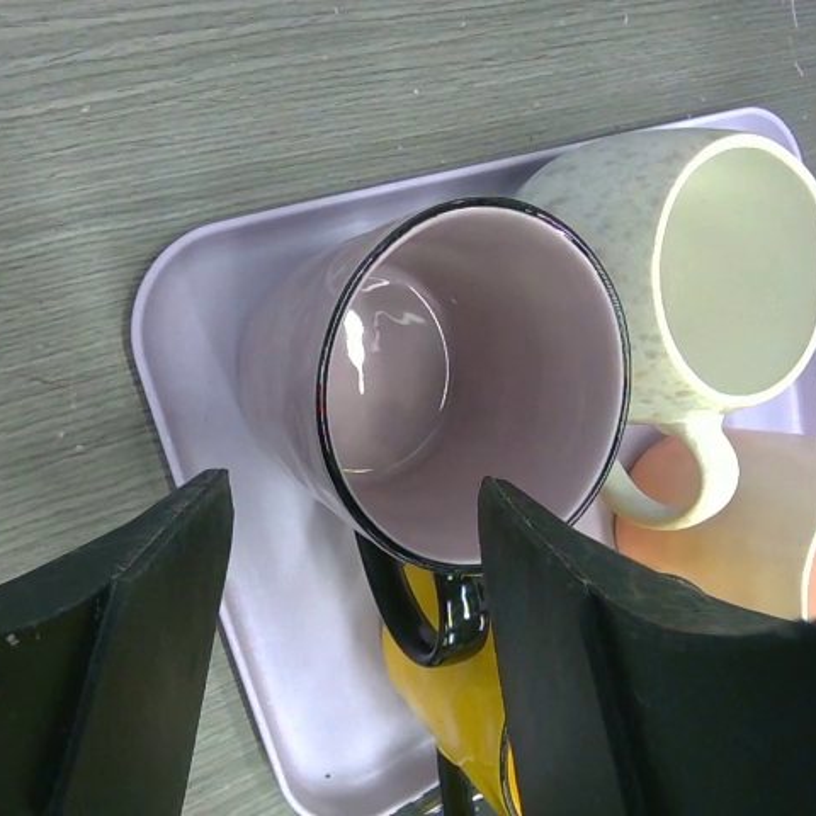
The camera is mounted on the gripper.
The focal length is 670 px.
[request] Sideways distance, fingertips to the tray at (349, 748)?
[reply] Probably 0.003 m left.
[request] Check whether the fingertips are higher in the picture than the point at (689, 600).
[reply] Yes.
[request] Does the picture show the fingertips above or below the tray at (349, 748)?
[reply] The fingertips appear above the tray at (349, 748) in the picture.
